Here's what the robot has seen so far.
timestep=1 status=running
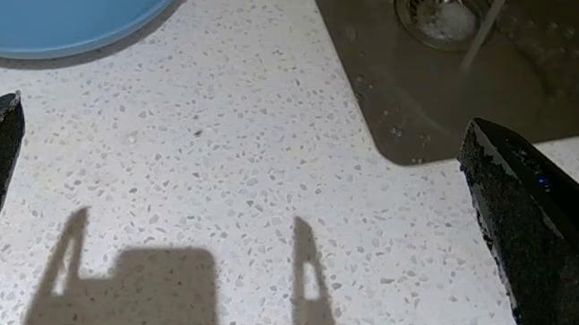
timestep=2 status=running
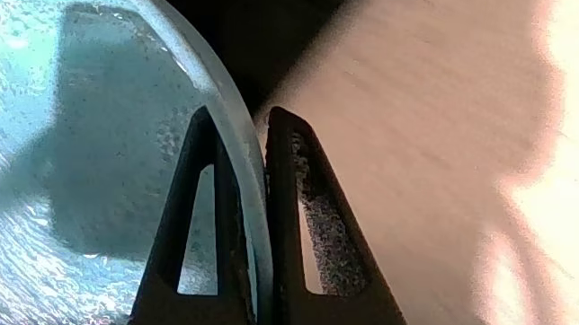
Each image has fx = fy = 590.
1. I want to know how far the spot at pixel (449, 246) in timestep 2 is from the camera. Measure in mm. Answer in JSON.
{"value_mm": 193}
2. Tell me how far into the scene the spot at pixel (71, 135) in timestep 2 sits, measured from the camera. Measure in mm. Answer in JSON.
{"value_mm": 168}
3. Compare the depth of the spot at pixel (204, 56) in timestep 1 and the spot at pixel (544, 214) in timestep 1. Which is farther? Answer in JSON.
{"value": "spot at pixel (204, 56) in timestep 1"}
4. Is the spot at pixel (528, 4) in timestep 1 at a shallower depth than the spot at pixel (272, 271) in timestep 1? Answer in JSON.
{"value": false}
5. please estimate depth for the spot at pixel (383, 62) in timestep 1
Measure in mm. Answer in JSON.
{"value_mm": 692}
